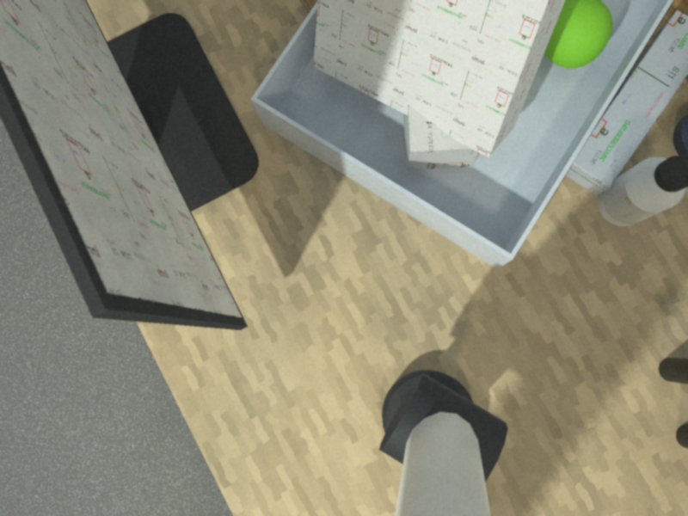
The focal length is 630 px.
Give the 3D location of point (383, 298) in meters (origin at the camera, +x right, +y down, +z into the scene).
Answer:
(0.043, 0.043, 0.673)

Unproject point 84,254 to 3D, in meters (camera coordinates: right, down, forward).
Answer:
(-0.118, -0.002, 0.288)

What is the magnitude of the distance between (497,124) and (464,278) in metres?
0.17

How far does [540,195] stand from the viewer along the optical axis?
65.6 centimetres

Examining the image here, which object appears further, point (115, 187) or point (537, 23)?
point (537, 23)

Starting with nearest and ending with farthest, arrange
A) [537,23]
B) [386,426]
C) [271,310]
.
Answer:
[537,23] < [386,426] < [271,310]

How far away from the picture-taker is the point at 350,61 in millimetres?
633

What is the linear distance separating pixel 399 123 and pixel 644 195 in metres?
0.26

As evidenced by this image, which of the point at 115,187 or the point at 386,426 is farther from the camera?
the point at 386,426

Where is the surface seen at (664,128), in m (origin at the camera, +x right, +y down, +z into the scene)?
(0.346, -0.140, 0.684)

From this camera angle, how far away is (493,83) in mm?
554

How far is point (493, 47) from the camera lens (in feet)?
1.75

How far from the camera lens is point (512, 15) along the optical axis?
50.5cm

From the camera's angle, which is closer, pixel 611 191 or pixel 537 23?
pixel 537 23

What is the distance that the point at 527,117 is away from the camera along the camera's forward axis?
0.69 metres

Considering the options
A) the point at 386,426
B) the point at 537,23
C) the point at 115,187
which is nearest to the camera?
the point at 115,187

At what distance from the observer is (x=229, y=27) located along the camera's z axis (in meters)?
0.72

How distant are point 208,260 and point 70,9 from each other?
0.24 metres

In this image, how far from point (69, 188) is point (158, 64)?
1.456 feet

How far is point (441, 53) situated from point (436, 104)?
5.3 cm

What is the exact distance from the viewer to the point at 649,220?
67.1 cm

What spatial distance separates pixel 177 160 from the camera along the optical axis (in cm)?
69.3

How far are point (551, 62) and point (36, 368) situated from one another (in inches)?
46.29
